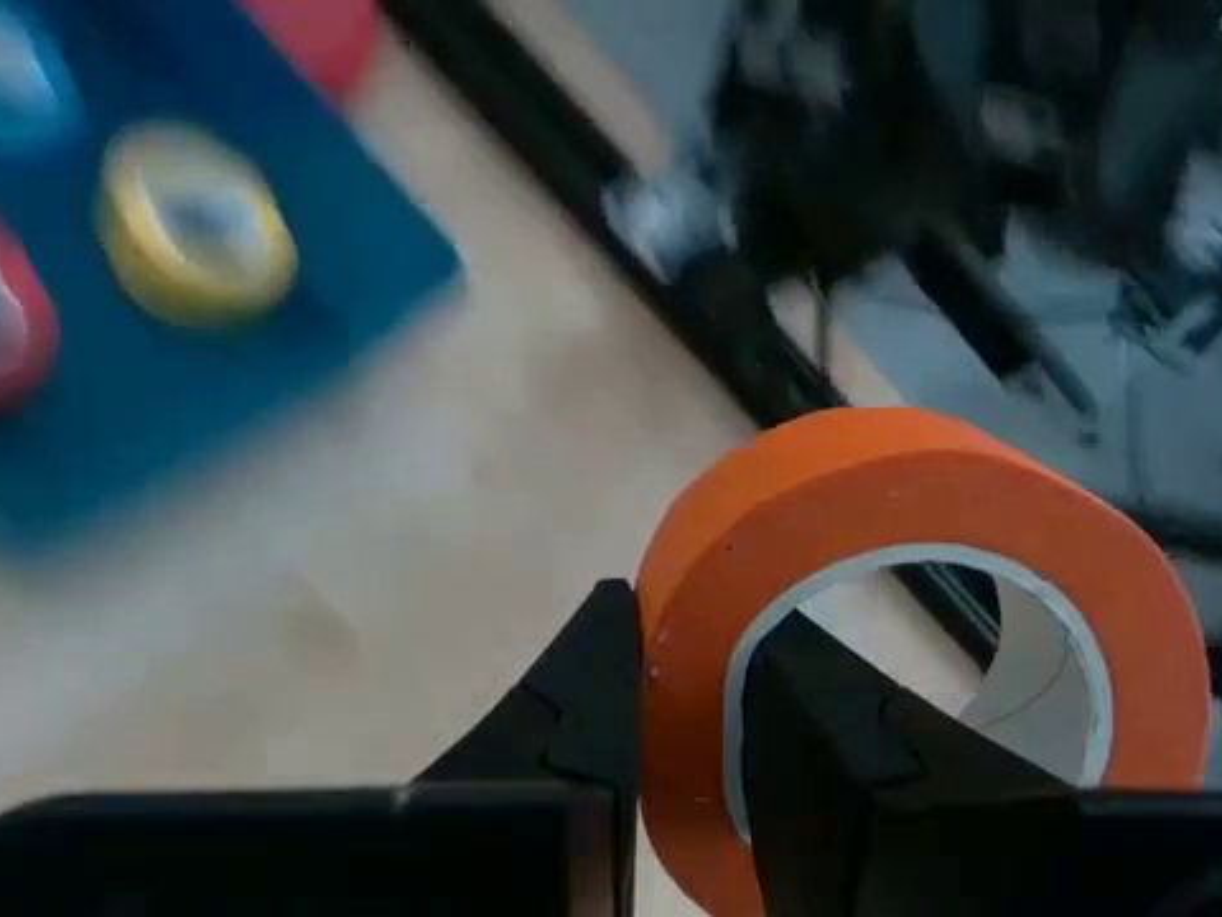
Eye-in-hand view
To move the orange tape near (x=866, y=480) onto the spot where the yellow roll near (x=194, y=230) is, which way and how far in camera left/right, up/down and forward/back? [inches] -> left 6.9, then up 3.5, then forward 8.7
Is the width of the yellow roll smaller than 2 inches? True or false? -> False
